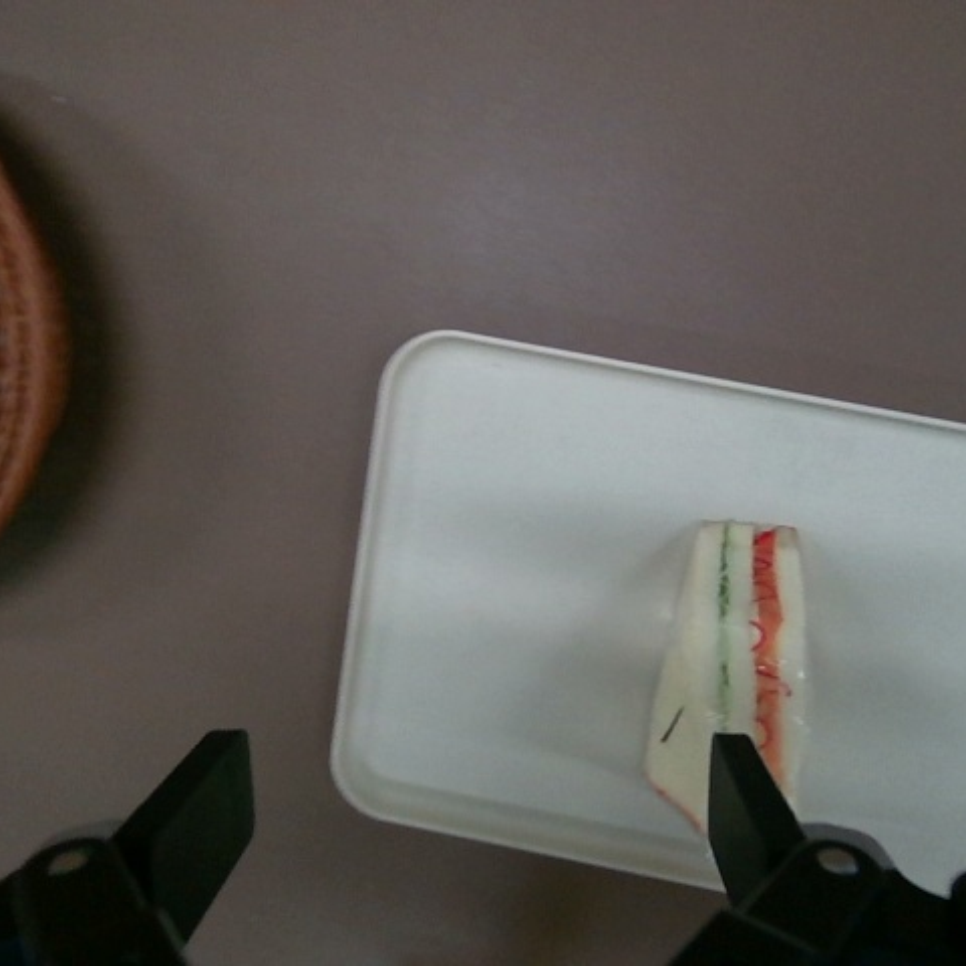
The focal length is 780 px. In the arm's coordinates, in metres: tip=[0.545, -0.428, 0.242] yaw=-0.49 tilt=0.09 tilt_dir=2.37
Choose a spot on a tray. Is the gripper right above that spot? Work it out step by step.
Tray: at (546, 481)
Where the gripper would land: (559, 530)
Error right in the picture ≈ -0.006 m
Error up in the picture ≈ 0.025 m
Picture right, in the arm's axes = (cos(yaw), sin(yaw)) = (cos(-0.49), sin(-0.49)) = (0.882, -0.471)
Picture up, in the arm's axes = (-sin(yaw), cos(yaw)) = (0.471, 0.882)
Move = error right * picture right + error up * picture up = -0.006 * (0.882, -0.471) + 0.025 * (0.471, 0.882) = (0.006, 0.025) m
Target = tip + move = (0.545, -0.428) + (0.006, 0.025) = (0.551, -0.403) m
Distance to move = sqrt(0.006^2 + 0.025^2) = 0.026 m
Lined up (within 0.02 m)? 0.026 >= 0.02, so no
